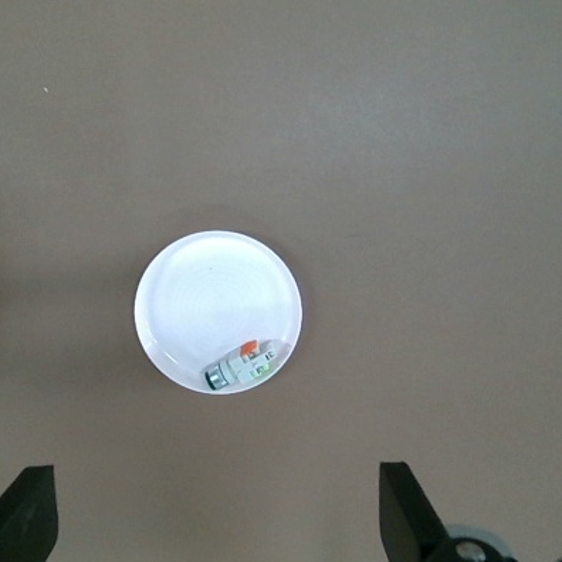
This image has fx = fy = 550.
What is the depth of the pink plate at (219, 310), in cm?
61.3
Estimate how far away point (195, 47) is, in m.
0.579
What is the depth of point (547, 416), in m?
0.641
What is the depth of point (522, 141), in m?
0.589
